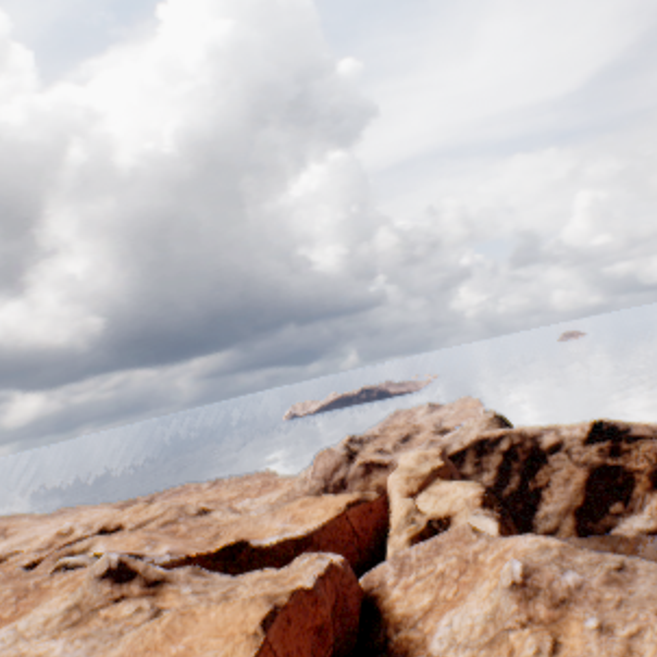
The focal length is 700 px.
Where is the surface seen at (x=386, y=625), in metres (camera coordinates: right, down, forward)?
(3.69, 18.90, 48.94)

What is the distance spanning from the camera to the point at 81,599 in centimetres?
4810

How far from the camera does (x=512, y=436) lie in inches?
3015

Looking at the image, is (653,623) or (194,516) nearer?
(653,623)

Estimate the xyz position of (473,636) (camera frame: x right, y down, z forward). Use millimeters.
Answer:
(8263, 17287, 43394)

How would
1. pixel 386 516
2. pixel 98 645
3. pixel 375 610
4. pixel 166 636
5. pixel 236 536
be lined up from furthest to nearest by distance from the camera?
pixel 386 516, pixel 236 536, pixel 375 610, pixel 98 645, pixel 166 636

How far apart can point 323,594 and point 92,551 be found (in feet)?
86.8

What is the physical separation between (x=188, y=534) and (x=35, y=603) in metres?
18.8

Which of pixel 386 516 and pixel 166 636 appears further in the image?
pixel 386 516

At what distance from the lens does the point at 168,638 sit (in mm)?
35440

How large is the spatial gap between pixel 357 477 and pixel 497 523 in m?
24.0

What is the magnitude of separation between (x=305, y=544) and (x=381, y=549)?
911 centimetres

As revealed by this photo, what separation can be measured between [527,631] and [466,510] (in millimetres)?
23407

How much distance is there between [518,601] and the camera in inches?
1655

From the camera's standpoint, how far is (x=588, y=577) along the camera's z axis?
42.1 metres

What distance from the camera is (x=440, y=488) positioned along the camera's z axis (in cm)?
6833

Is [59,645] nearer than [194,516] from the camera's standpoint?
Yes

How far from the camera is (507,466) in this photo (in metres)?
76.1

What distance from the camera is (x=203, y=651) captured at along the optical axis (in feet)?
111

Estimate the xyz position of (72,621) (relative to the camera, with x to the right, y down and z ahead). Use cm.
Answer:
(-1609, 1791, 4651)

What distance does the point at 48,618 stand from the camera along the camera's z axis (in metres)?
47.4

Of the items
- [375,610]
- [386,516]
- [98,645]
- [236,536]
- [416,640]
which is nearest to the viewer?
[98,645]

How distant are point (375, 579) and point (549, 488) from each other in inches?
1091
